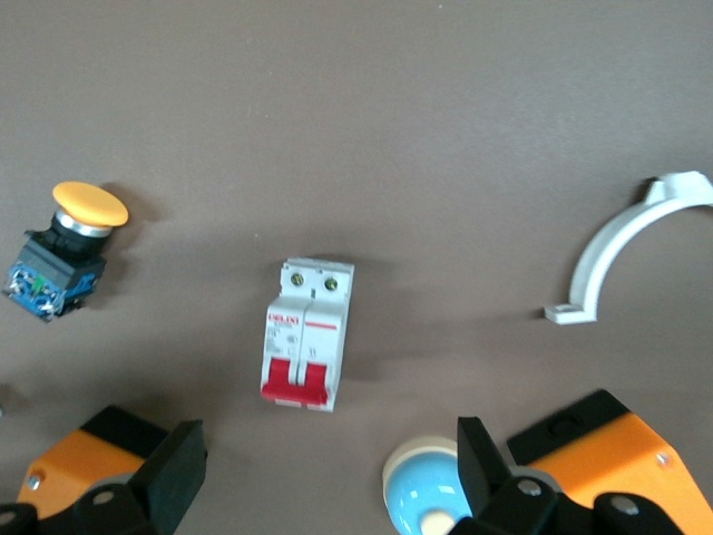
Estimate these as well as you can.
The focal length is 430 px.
[request] If the gripper moves 28 mm in the direction it points, is it still short of the circuit breaker at 306,336, or not?
[reply] Yes.
[request] Should the hand be moved left or right to match up with the circuit breaker at 306,336?
[reply] left
[request] In the gripper frame, how far must I translate up or down so I'm aligned with the circuit breaker at 306,336 in millimeters?
[reply] up 23
